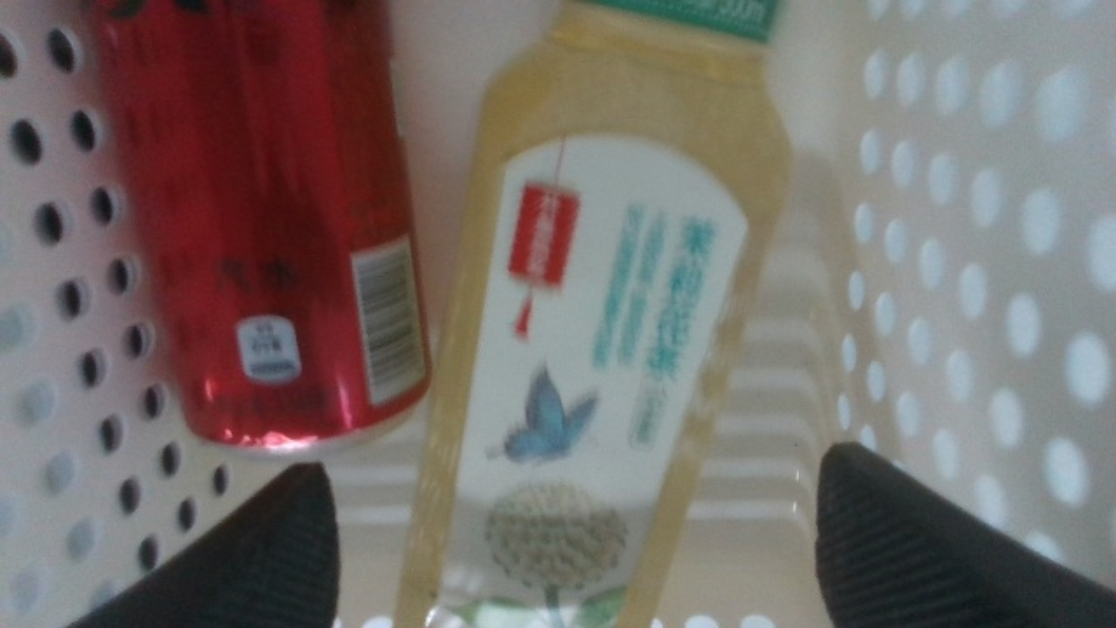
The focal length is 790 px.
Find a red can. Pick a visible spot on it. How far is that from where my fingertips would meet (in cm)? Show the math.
Where the fingertips would meet: pixel (584, 519), depth ≈ 11.9 cm
Red can: pixel (250, 79), depth ≈ 14.8 cm
Forward = object depth - fingertip depth = 14.8 - 11.9 = 2.9 cm
Right of the fingertips ≈ -6.1 cm
Down from the fingertips ≈ -7.5 cm
Total distance = √(forward² + right² + down²) = √(2.9² + (-6.1)² + (-7.5)²) = 10.1 cm
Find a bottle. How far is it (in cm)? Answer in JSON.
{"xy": [633, 157], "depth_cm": 17.5}
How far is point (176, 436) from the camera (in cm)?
19.1
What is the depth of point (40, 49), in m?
0.15
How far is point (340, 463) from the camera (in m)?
0.24
